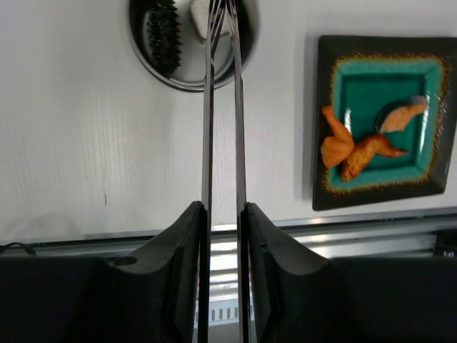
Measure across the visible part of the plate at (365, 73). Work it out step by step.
Physical size: about 20.4 cm
Opposite edges: (384, 201), (386, 37)
Apparent size = sqrt((386 - 384)^2 + (201 - 37)^2) = 164 px
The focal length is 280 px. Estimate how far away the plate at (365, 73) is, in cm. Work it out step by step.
Depth = focal length * physical size / apparent size = 280 * 20.4 / 164 = 34.8 cm
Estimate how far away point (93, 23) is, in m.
0.28
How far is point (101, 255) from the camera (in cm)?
33.4
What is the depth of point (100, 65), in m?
0.29
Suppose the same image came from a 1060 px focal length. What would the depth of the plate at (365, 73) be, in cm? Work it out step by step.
Depth = focal length * physical size / apparent size = 1060 * 20.4 / 164 = 131.9 cm
